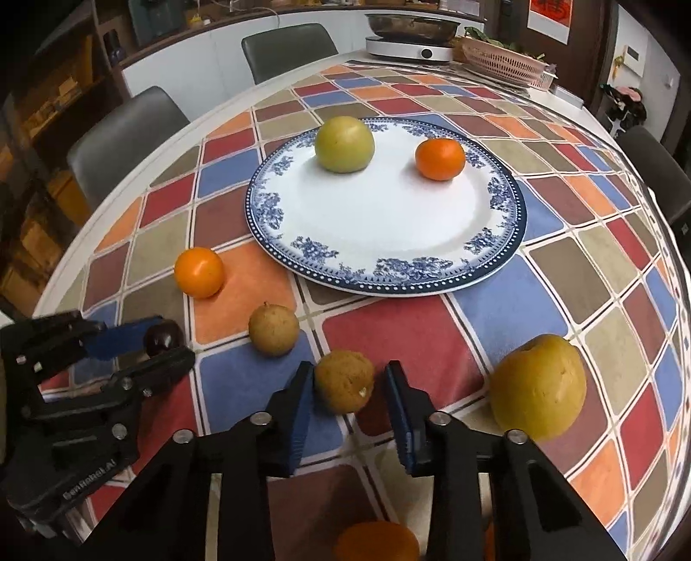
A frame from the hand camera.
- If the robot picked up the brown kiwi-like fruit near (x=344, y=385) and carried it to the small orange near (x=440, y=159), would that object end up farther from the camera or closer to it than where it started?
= farther
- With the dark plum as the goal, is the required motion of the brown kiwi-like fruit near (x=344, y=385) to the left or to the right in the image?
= left
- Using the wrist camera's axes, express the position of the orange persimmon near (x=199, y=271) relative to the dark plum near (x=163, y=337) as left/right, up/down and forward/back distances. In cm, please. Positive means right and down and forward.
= (+1.7, -3.7, +1.6)
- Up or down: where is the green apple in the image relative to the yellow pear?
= up
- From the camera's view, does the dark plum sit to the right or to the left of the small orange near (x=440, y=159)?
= left
